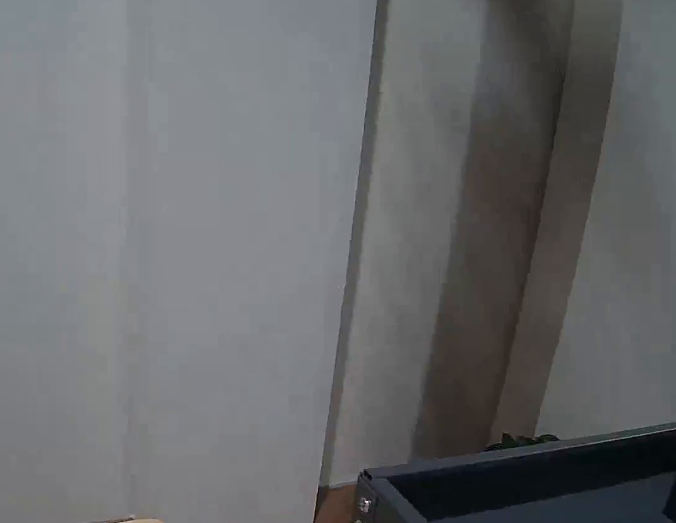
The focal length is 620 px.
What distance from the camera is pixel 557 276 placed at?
1985 mm

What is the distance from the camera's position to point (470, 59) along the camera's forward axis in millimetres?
1814

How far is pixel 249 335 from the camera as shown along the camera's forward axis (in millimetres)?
1449

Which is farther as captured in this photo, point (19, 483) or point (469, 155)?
point (469, 155)

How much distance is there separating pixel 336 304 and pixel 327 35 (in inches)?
23.87

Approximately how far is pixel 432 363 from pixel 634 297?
69.6 centimetres

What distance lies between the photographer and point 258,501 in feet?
5.158

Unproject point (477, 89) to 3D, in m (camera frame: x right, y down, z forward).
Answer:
(0.392, -0.485, 1.849)

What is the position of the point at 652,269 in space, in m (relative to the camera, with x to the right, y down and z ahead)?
(1.033, 0.010, 2.102)

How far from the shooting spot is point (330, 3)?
137.7cm

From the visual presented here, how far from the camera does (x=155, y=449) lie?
4.566 ft

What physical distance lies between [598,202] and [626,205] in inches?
4.94

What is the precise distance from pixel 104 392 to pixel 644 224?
170.5cm

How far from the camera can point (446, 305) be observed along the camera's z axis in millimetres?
1975

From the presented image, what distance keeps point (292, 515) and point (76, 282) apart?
872 mm

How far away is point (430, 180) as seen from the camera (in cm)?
183.8

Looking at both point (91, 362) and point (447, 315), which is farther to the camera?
point (447, 315)

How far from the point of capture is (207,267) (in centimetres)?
136.1

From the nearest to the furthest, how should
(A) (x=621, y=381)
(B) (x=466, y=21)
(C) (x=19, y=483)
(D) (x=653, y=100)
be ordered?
1. (C) (x=19, y=483)
2. (B) (x=466, y=21)
3. (D) (x=653, y=100)
4. (A) (x=621, y=381)

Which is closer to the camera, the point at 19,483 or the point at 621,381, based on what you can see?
the point at 19,483

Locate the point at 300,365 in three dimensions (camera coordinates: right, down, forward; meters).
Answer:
(-0.084, 0.250, 1.537)

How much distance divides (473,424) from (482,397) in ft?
0.333

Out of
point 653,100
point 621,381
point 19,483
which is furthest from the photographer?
point 621,381
